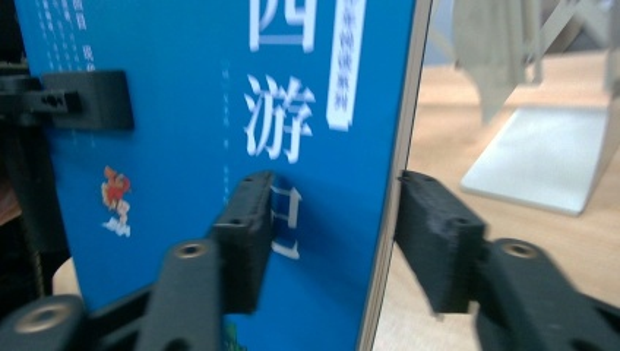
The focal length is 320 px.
The white bookend seen at <541, 158>: more than 0.15m from the lens or not?
A: Yes
B: No
A
Which is farther out, pixel <432, 161> or pixel <487, 19>?
A: pixel <487, 19>
B: pixel <432, 161>
B
Distance of pixel <129, 253> from the lens?
A: 0.326m
B: 0.161m
B
Estimate the distance between the camera and pixel <44, 46>.
A: 0.238m
B: 0.097m
C: 0.152m
C
What's the depth of pixel <120, 29> in this frame?
A: 0.115m
B: 0.059m
A
